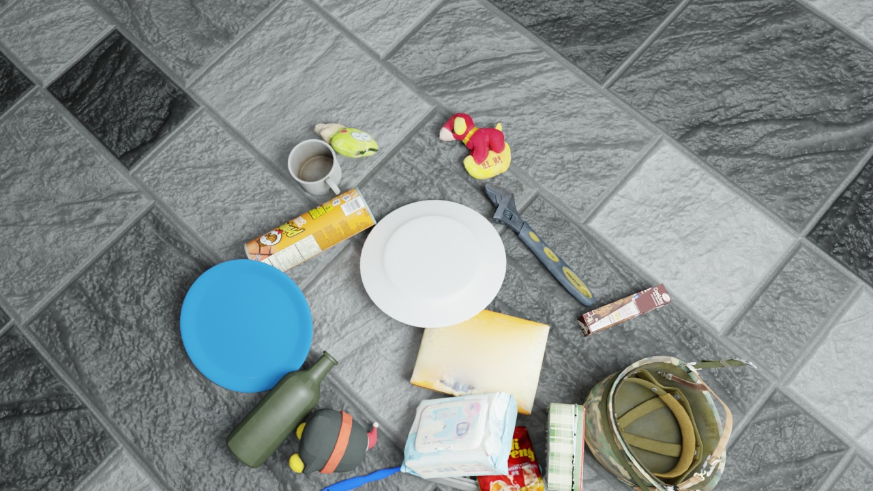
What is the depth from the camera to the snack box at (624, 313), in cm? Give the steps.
Edge pixels: (580, 326), (667, 292)
Physical size across the line of sight ≈ 15.3 cm
Size in the image = √((667 - 580)² + (326 - 292)²) = 93 px
Focal length ≈ 630 px
Distance = focal length · physical size / size in the image = 630 · 15.3 / 93 = 103.6 cm
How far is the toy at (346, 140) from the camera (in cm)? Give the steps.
Edge pixels: (314, 130), (378, 148)
Physical size across the line of sight ≈ 11.9 cm
Size in the image = √((378 - 314)² + (148 - 130)²) = 66 px
Distance = focal length · physical size / size in the image = 630 · 11.9 / 66 = 113.6 cm
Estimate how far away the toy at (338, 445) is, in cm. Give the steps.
Edge pixels: (296, 435), (377, 435)
Physical size across the line of sight ≈ 12.7 cm
Size in the image = 377 - 296 = 81 px
Distance = focal length · physical size / size in the image = 630 · 12.7 / 81 = 98.8 cm
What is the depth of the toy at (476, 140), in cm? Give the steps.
Edge pixels: (439, 137), (504, 137)
Physical size across the line of sight ≈ 11.7 cm
Size in the image = 504 - 439 = 65 px
Distance = focal length · physical size / size in the image = 630 · 11.7 / 65 = 113.4 cm
